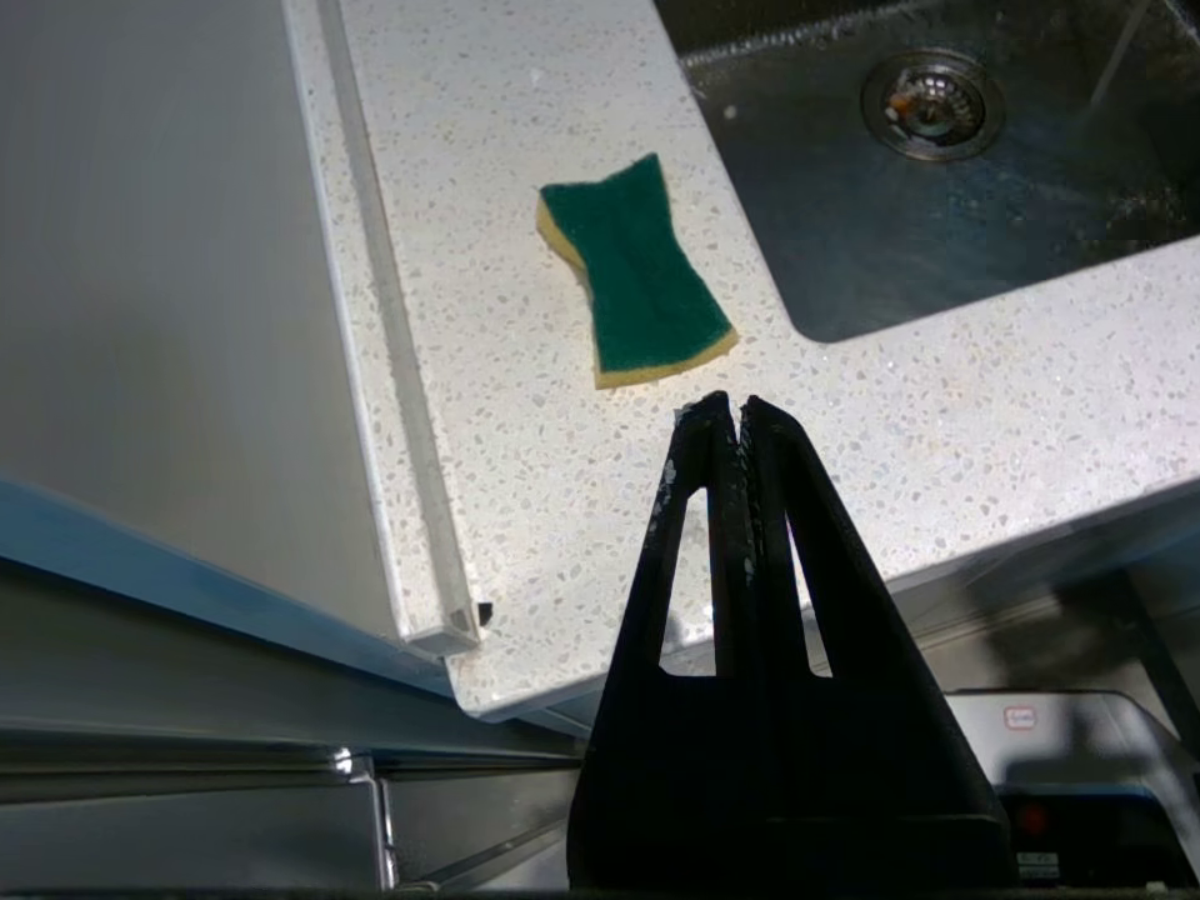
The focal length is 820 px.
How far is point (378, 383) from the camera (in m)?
0.283
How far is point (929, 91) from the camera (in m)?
0.630
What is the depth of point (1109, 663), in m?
0.991
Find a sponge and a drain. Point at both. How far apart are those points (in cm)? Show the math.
Sponge: at (663, 333), depth ≈ 31.5 cm
Drain: at (930, 95), depth ≈ 62.8 cm
Offset across the image ≈ 31.0 cm
Depth offset = 62.8 - 31.5 = 31.3 cm
Distance = √(offset across the image² + depth offset²) = √(31.0² + 31.3²) = 44.1 cm
